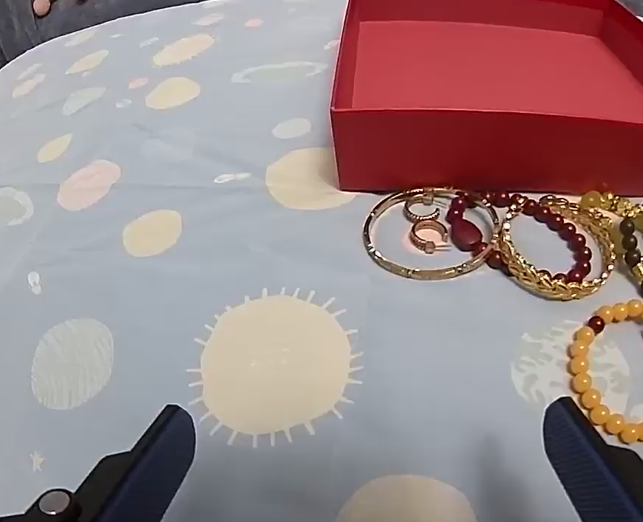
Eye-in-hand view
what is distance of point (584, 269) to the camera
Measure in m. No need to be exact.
Around 0.18 meters
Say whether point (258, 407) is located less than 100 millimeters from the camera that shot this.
No
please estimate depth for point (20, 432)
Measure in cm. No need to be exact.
Around 16 centimeters
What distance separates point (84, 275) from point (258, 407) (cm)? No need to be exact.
Around 12 centimeters
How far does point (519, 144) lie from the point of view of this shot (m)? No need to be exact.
Around 0.19 meters
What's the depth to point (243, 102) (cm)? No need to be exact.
Around 30 centimeters
